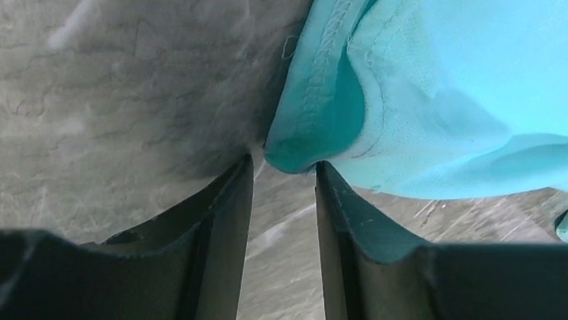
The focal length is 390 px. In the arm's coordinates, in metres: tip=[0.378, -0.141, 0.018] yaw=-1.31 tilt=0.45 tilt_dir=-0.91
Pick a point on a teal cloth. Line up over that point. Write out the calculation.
Teal cloth: pixel (454, 71)
Where the gripper would land: (281, 163)
Offset right in the image ≈ 0.078 m
Offset up in the image ≈ 0.021 m
Image right, in the arm's axes = (cos(yaw), sin(yaw)) = (cos(-1.31), sin(-1.31)) = (0.258, -0.966)
Image up, in the arm's axes = (-sin(yaw), cos(yaw)) = (0.966, 0.258)
Move = offset right × image right + offset up × image up = 0.078 × (0.258, -0.966) + 0.021 × (0.966, 0.258) = (0.040, -0.070) m
Goal = tip + move = (0.378, -0.141) + (0.040, -0.070) = (0.418, -0.211) m
Length of the move = √(0.040² + (-0.070)²) = 0.081 m
Lined up before the move (within 0.02 m)? 0.081 ≥ 0.02, so no
